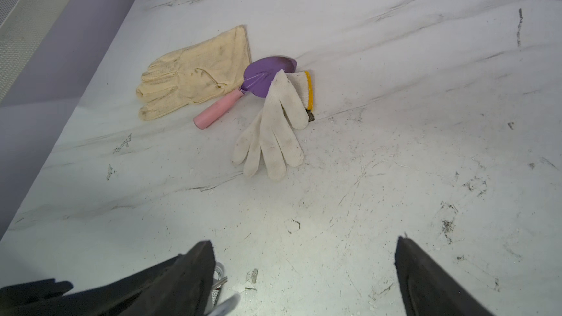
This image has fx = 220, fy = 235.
How far must I translate sideways so my jaws align with the white glove at (269, 138)? Reply in plain English.
=> 49 millimeters to the left, roughly.
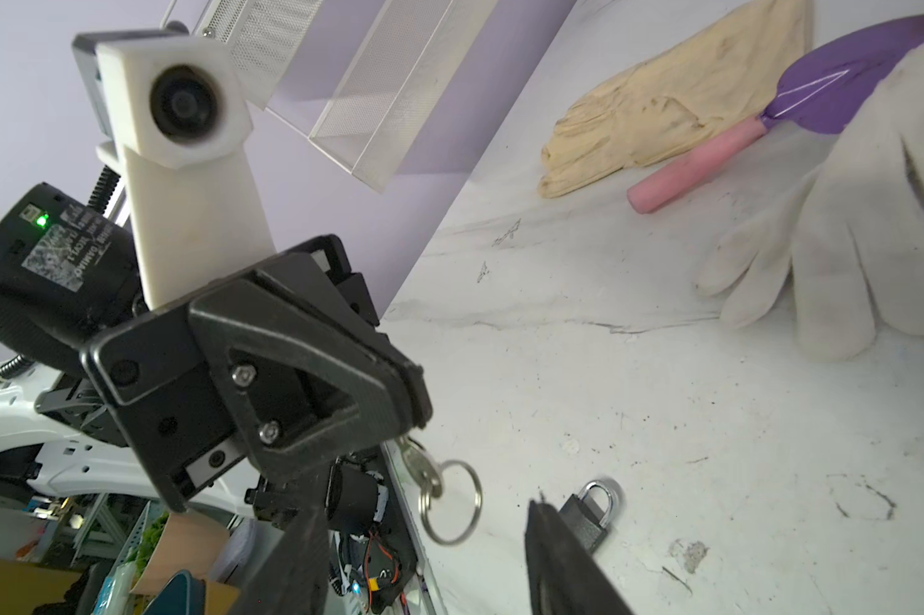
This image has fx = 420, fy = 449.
How far must I translate sideways so my jaws align with the white glove at (849, 225)? Reply in plain English.
=> 250 millimeters to the right, roughly.
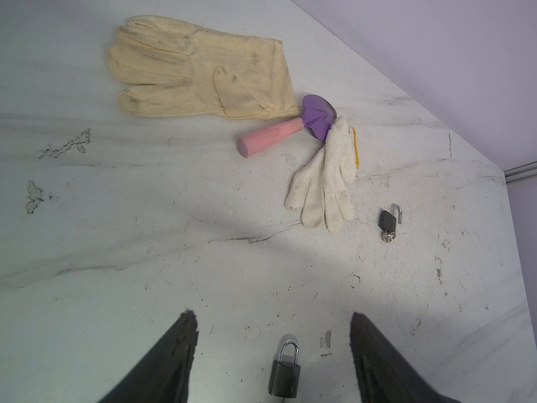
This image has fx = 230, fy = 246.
How far must I translate sideways so my jaws align with the white glove at (200, 70)? Reply in plain English.
=> 97 millimeters to the left, roughly.
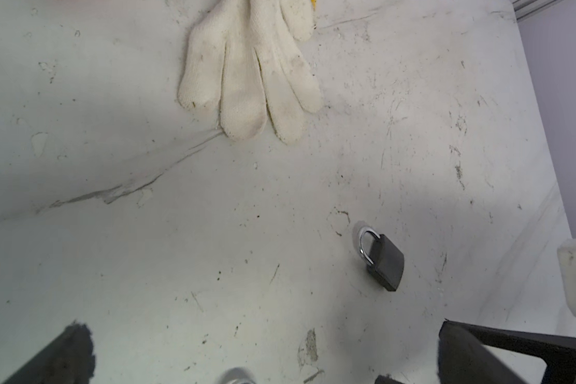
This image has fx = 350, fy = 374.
How far must I translate sideways so my jaws align with the white knit glove? Reply in plain English.
=> 14 millimeters to the left, roughly.
